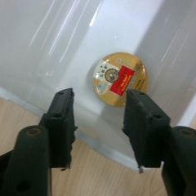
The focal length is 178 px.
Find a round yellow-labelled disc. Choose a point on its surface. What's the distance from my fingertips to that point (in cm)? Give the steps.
Where the fingertips would meet: pixel (98, 109), depth ≈ 11.4 cm
Round yellow-labelled disc: pixel (119, 78), depth ≈ 22.6 cm
Forward = object depth - fingertip depth = 22.6 - 11.4 = 11.2 cm
Right of the fingertips ≈ 3.7 cm
Down from the fingertips ≈ -3.2 cm
Total distance = √(forward² + right² + down²) = √(11.2² + 3.7² + (-3.2)²) = 12.2 cm
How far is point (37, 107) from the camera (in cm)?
13.7
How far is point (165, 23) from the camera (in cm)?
24.4
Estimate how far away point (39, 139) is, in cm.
6.8
